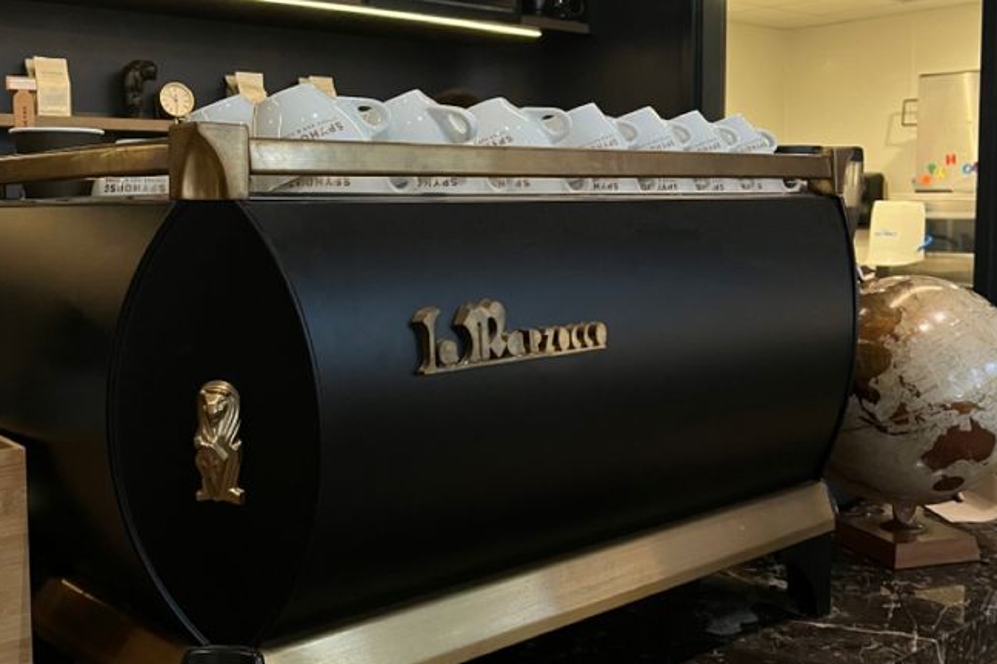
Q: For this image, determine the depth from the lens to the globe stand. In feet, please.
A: 7.1 ft
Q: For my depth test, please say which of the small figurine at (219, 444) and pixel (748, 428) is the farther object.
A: pixel (748, 428)
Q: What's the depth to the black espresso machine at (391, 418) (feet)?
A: 4.6 ft
